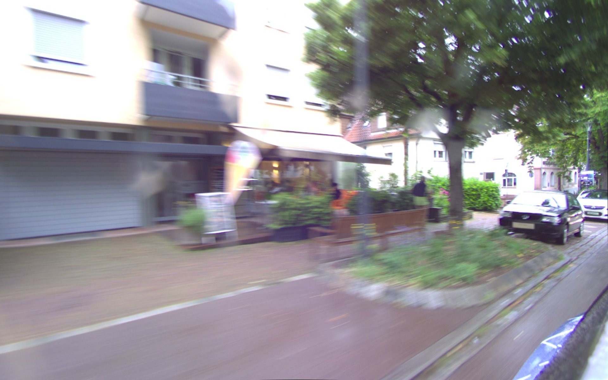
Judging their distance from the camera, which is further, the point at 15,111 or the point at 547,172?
the point at 547,172

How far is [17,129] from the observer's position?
8255mm

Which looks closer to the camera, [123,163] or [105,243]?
[105,243]

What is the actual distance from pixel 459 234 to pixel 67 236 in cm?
952

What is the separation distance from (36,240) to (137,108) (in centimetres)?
411

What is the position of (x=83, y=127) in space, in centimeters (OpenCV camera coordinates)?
(-629, -166, 915)

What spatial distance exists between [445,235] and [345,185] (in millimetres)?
7317

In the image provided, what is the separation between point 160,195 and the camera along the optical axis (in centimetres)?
1038

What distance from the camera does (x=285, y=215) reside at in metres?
7.73

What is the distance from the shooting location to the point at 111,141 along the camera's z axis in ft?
26.0

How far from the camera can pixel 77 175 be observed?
854 cm

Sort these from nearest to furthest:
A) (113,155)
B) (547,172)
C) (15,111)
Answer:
(15,111), (113,155), (547,172)

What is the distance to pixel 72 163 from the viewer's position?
846 centimetres

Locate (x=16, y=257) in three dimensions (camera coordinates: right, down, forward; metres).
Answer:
(-5.42, 1.31, 6.01)

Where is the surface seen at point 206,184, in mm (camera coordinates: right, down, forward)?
(-3389, -73, 11393)

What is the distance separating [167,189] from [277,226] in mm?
6324

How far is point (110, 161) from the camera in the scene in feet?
29.6

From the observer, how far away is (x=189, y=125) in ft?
33.4

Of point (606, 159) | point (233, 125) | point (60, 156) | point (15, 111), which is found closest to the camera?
point (15, 111)

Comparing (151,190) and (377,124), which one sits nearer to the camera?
(151,190)

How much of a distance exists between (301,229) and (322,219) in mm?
679

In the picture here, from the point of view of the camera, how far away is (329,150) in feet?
31.5

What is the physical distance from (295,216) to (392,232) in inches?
93.9
